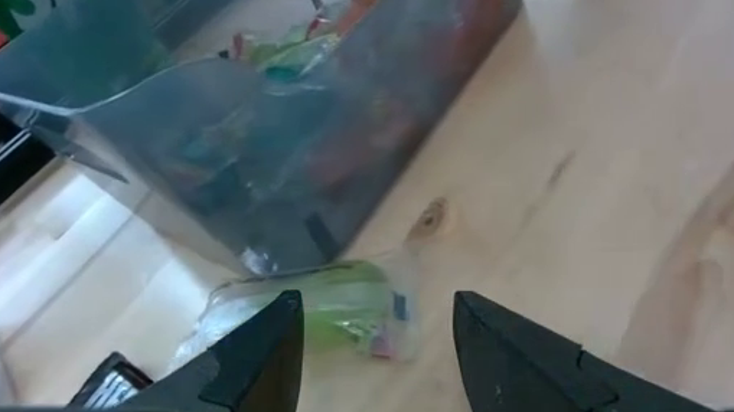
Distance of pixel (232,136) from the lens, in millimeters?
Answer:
109 mm
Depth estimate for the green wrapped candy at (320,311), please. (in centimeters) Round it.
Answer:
13 cm
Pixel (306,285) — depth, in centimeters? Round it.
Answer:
14 cm
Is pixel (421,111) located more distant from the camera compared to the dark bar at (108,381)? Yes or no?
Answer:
yes
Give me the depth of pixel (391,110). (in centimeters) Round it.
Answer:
15 cm
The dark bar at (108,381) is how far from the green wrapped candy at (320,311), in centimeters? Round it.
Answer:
7 cm
